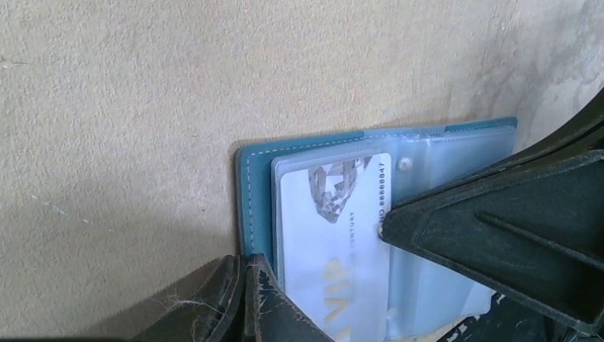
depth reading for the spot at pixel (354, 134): 17.3 cm
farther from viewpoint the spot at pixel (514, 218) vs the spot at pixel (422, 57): The spot at pixel (422, 57)
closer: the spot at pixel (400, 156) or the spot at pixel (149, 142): The spot at pixel (149, 142)
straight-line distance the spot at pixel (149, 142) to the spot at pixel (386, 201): 9.7 cm
